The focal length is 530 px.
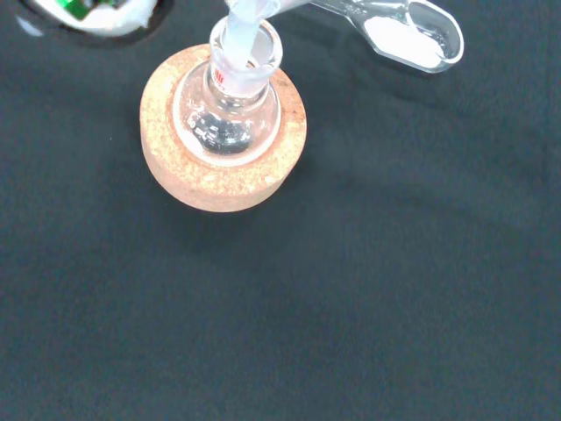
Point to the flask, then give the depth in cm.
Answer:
(230, 110), 23.5 cm

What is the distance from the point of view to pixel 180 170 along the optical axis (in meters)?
0.24

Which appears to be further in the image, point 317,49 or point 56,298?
point 317,49

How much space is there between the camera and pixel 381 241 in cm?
28.7

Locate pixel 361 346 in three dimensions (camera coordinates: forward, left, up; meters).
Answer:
(0.269, -0.039, -0.068)

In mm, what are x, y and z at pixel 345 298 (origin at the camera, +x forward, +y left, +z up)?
(274, -32, -45)

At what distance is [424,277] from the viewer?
287 millimetres

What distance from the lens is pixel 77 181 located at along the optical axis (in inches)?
10.15

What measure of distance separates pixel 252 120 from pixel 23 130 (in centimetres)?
11.1

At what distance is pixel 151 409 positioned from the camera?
23.8cm

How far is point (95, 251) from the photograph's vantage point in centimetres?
25.1

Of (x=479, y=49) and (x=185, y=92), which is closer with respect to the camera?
(x=185, y=92)

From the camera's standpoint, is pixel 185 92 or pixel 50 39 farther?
pixel 50 39

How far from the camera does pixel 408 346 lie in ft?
0.90

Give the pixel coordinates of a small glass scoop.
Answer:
[405, 32]

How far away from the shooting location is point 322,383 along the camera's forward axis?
259 millimetres

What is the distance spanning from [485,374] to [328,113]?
0.16 metres

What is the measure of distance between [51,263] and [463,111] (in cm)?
24.2
